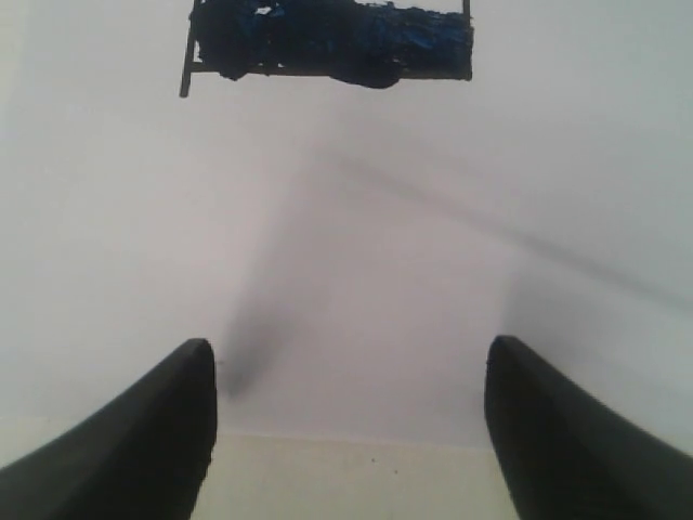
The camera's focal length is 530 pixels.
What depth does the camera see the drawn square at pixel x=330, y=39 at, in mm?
Roughly 156 mm.
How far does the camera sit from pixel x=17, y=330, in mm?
139 mm, roughly.
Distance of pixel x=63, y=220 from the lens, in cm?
Depth: 14.7 cm.
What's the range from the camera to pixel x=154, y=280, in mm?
Roughly 141 mm.
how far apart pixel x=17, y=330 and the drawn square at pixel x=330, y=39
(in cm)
Around 11.6 cm.
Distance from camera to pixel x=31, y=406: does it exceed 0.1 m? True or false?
True
